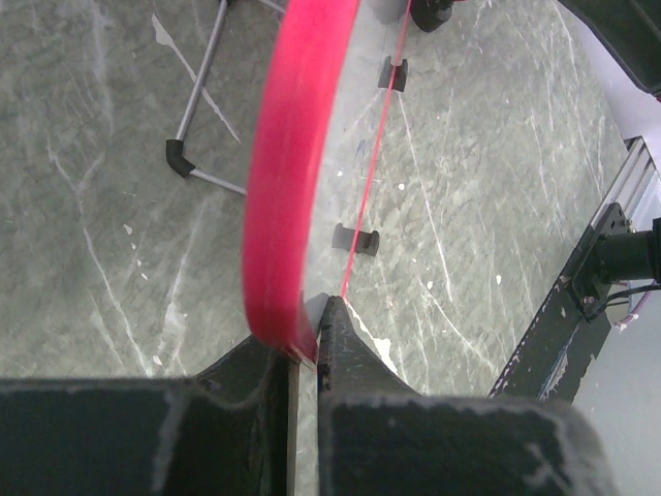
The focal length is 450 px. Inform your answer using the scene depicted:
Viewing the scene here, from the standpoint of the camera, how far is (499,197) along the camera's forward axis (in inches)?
19.32

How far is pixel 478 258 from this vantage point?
1.503 ft

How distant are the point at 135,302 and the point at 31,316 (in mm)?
53

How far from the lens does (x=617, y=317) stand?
24.09 inches

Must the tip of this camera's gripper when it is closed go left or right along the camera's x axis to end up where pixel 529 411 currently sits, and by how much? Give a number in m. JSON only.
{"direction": "right", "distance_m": 0.021}

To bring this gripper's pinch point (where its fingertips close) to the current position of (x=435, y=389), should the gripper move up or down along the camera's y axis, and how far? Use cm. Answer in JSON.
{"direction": "down", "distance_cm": 10.9}

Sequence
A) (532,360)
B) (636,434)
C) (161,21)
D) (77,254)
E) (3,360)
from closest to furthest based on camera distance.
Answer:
(3,360) → (77,254) → (161,21) → (532,360) → (636,434)

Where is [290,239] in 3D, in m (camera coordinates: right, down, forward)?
(-0.006, -0.001, 0.067)

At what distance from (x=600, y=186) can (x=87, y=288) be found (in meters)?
0.66

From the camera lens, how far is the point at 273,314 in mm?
73

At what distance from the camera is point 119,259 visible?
264mm

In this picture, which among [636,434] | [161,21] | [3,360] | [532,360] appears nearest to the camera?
[3,360]

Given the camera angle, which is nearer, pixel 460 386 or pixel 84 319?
pixel 84 319

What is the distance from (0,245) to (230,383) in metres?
0.22

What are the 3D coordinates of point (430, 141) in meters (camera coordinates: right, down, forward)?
(0.098, -0.104, 0.436)

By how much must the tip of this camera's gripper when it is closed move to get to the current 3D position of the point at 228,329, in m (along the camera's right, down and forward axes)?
(-0.062, 0.036, 0.148)

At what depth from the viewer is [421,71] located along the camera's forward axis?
44.1cm

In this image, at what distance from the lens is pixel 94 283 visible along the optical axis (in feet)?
0.84

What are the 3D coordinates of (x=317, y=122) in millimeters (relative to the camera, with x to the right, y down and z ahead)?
(-2, -18, 64)

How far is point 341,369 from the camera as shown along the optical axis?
84 millimetres

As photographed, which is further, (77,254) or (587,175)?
(587,175)

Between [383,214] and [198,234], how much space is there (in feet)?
0.55

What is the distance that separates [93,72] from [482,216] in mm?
372

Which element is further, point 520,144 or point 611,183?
point 611,183

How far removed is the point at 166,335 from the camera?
27.4cm

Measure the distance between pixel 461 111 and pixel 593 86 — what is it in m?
0.34

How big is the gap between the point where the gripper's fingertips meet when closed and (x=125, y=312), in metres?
0.16
